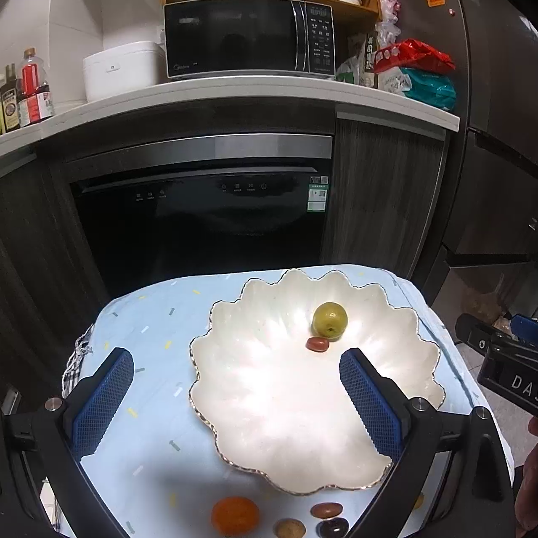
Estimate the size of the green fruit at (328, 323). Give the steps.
True span ≈ 4.8 cm
Edges: (325, 338), (334, 302)
Span in pixels = √((334 - 325)² + (338 - 302)²) = 37 px
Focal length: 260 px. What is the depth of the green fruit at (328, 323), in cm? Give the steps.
Depth = focal length · true span / span in pixels = 260 · 4.8 / 37 = 33.7 cm
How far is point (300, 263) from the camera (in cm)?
64.6
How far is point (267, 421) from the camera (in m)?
0.250
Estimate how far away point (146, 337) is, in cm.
35.7
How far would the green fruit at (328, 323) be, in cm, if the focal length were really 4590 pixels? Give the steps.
Depth = focal length · true span / span in pixels = 4590 · 4.8 / 37 = 595.5 cm
